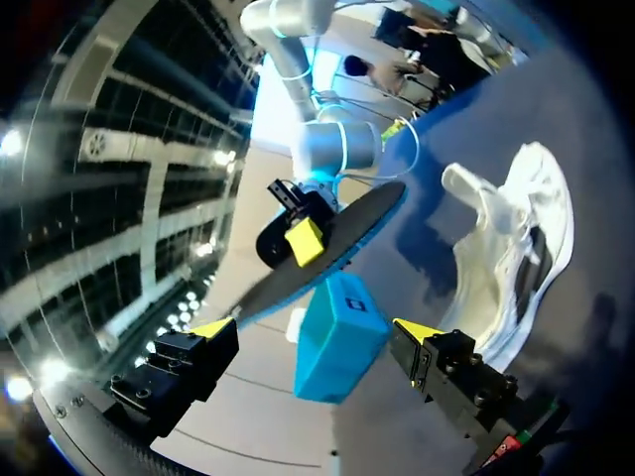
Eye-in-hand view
Which is closest to the camera between the surface at (332, 303) and the insole at (332, 251)? Format: JSON

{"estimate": "insole at (332, 251)"}

The surface at (364, 82) vs the surface at (220, 203), which is nearer the lens? Format: JSON

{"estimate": "surface at (364, 82)"}

Report the depth value at the surface at (282, 407). (in m) Format: JSON

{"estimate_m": 1.57}

Could you estimate how far the surface at (258, 196) is from the camera? (in m) Format: JSON

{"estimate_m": 2.42}

Check which of the surface at (373, 339) and the surface at (236, 268) is farther from the camera. Format: JSON

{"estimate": "surface at (236, 268)"}

